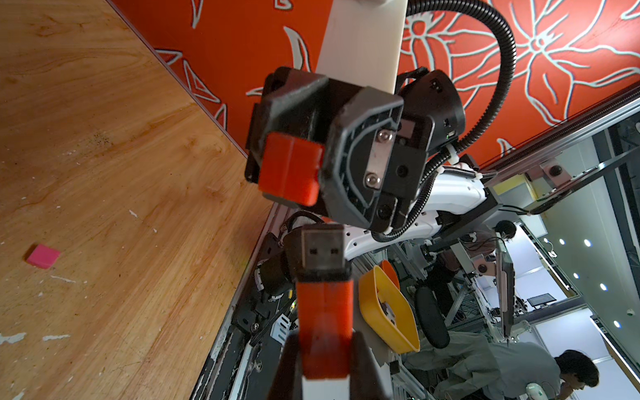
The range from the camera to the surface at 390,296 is 87.3 cm.
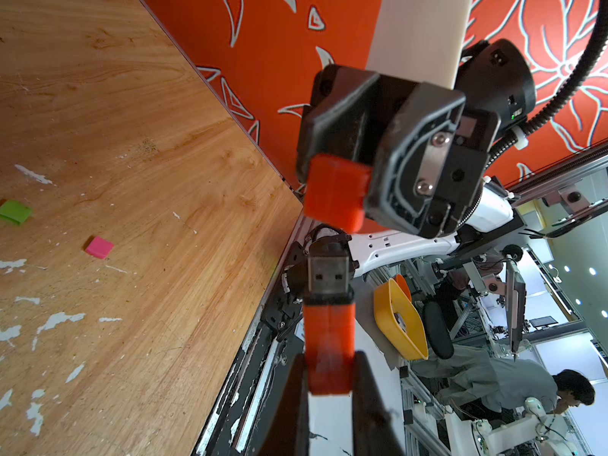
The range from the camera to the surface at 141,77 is 44.6 cm.
